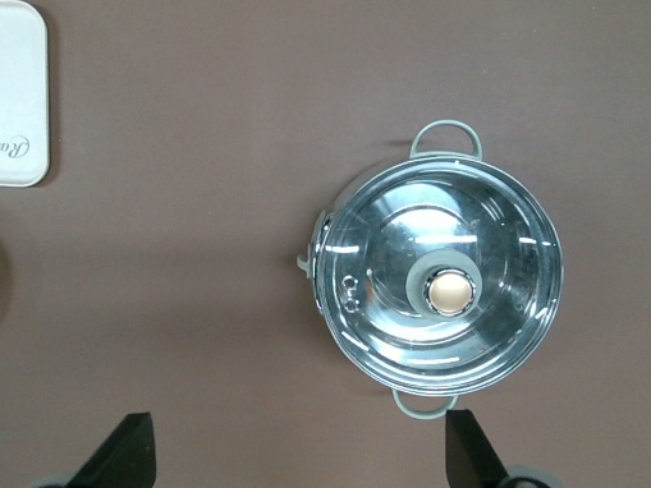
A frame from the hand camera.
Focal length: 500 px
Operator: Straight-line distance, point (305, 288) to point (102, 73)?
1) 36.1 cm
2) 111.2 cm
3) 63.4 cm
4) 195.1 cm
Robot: 1)
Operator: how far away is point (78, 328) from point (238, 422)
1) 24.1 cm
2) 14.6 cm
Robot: 1)
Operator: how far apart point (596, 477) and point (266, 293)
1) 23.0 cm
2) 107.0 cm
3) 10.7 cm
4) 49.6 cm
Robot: 4)
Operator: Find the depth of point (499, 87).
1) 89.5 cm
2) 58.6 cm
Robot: 2)
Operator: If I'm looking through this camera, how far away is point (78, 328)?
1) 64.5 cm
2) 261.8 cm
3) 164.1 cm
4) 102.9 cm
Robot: 1)
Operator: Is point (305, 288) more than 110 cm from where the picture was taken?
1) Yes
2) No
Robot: 2)
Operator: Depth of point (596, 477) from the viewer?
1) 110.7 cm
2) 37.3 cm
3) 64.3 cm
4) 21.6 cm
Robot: 3)
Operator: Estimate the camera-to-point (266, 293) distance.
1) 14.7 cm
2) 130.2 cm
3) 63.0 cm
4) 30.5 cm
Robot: 3)
